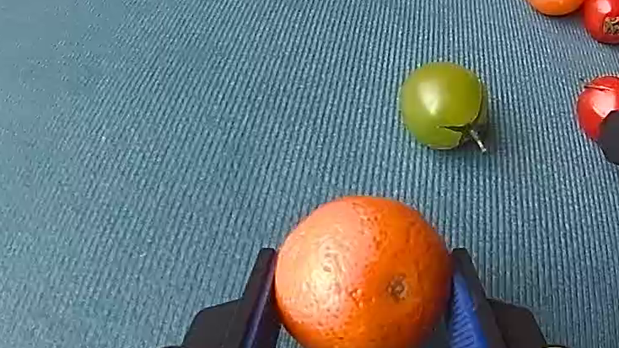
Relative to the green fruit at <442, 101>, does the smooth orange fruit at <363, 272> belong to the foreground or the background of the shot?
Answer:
The foreground.
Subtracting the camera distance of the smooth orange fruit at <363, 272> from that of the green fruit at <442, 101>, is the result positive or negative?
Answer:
Positive.
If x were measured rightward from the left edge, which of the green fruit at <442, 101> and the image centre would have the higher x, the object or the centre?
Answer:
The object.
